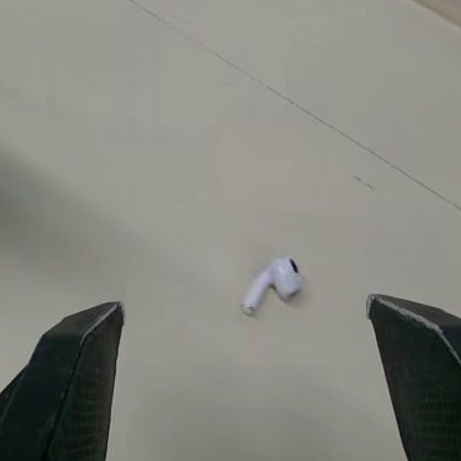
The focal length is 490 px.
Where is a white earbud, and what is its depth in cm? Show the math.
Location: (282, 276)
Edges: (246, 294), (297, 273)
Size in pixels = √((297 - 246)² + (294 - 273)²) = 55 px
Real size ≈ 2.4 cm
Distance = focal length × real size / size in pixels = 490 × 2.4 / 55 = 21.4 cm
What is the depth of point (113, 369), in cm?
9.3
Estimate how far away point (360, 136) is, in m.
0.270
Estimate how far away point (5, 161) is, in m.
0.226
